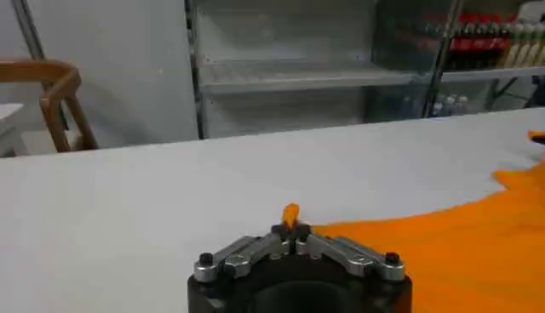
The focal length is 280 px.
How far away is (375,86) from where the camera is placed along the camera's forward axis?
1497mm

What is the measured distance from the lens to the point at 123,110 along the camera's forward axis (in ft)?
4.96

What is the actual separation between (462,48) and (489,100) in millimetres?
903

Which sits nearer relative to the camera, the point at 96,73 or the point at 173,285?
the point at 173,285

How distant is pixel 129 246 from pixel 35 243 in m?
0.09

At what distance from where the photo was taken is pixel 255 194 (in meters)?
0.32

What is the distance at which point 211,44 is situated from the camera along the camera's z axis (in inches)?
50.99

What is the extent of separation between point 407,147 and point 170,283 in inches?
15.07

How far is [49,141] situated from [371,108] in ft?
5.17

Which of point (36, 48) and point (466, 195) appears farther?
point (36, 48)

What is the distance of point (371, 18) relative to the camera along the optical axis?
142.6 centimetres

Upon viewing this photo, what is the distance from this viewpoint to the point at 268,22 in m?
1.31

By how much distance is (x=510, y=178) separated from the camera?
1.180 ft

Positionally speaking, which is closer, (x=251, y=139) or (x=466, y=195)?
(x=466, y=195)

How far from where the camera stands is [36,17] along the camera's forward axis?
1.25m

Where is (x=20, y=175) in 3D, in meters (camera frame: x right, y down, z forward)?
(-0.316, 0.019, 0.349)

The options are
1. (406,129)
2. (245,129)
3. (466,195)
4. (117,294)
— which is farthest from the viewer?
(245,129)

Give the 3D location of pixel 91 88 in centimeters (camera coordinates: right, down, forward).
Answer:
(-93.4, -37.1, 143.1)

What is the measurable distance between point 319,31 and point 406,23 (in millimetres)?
394

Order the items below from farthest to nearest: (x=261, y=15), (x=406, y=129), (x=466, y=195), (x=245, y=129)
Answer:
1. (x=245, y=129)
2. (x=261, y=15)
3. (x=406, y=129)
4. (x=466, y=195)

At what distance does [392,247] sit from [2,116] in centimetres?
68.4

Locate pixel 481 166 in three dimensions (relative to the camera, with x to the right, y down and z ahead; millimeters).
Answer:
(293, 9, 392)

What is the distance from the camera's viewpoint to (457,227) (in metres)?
0.28
